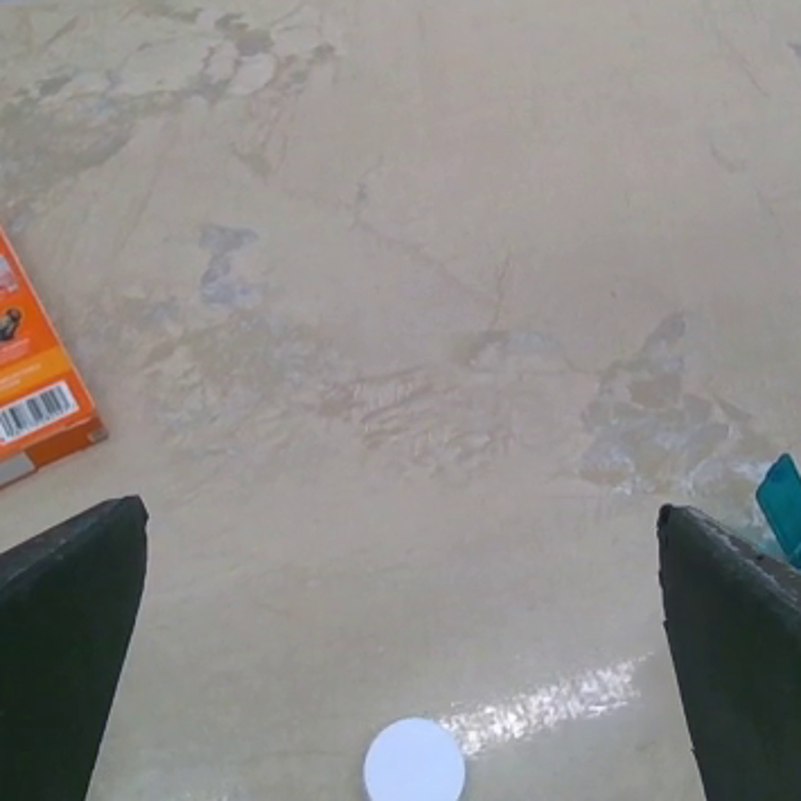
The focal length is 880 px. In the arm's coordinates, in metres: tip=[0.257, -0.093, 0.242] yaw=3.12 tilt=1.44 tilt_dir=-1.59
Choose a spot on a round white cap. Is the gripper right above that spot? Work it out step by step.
Round white cap: at (416, 768)
Spot straight below the gripper: (396, 771)
Gap right in the image ≈ 0.008 m
Gap up in the image ≈ 0.001 m
Image right, in the arm's axes = (cos(yaw), sin(yaw)) = (cos(3.12), sin(3.12)) = (-1.000, 0.022)
Image up, in the arm's axes = (-sin(yaw), cos(yaw)) = (-0.022, -1.000)
Move = gap right × image right + gap up × image up = 0.008 × (-1.000, 0.022) + 0.001 × (-0.022, -1.000) = (-0.008, -0.001) m
New position = tip + move = (0.257, -0.093) + (-0.008, -0.001) = (0.249, -0.094) m
Length of the move = √((-0.008)² + (-0.001)²) = 0.008 m
Lined up (within 0.02 m)? 0.008 < 0.02, so yes
